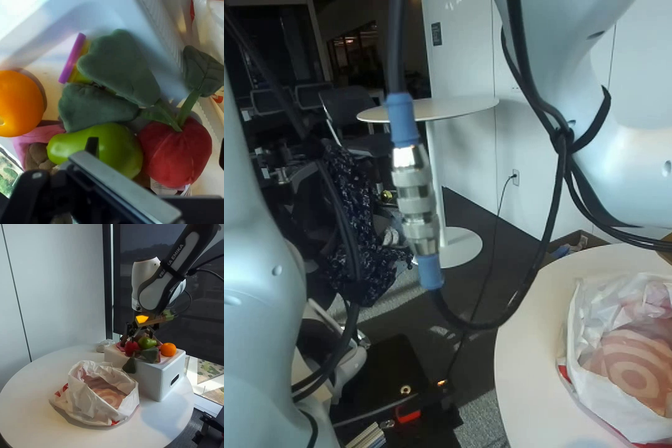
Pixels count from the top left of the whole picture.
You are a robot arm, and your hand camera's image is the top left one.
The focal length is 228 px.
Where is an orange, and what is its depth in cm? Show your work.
Location: (7, 103)
Edges: (8, 70), (8, 137)
Size in the image = 137 - 70 = 67 px
Physical size ≈ 7.3 cm
Depth = focal length × physical size / size in the image = 228 × 7.3 / 67 = 24.8 cm
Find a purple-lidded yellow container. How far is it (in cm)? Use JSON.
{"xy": [74, 60], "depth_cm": 19.2}
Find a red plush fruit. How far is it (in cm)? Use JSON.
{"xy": [175, 152], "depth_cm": 20.7}
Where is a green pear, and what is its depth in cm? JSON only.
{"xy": [104, 146], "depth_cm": 20.4}
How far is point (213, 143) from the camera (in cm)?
28.1
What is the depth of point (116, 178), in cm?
9.5
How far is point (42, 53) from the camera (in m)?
0.246
